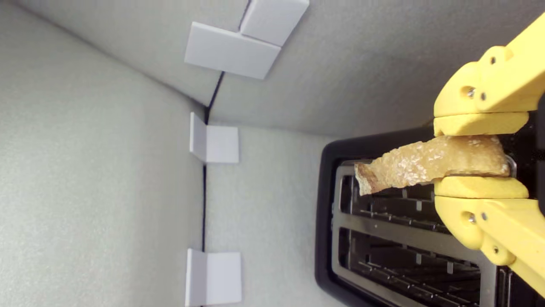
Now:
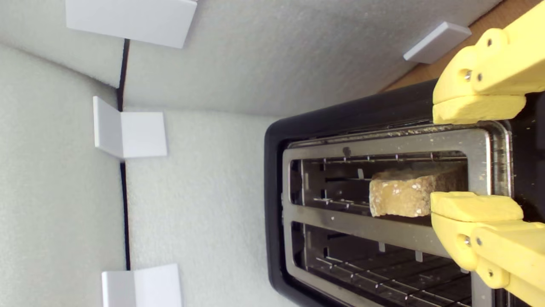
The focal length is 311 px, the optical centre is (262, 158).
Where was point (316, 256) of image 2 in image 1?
[359, 261]
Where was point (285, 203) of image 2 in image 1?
[335, 211]
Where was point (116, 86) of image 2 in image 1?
[207, 105]
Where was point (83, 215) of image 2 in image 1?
[179, 202]
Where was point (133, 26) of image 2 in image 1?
[229, 63]
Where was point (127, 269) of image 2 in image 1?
[203, 251]
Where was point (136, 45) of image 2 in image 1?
[228, 76]
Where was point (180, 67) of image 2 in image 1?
[258, 93]
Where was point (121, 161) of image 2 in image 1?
[204, 164]
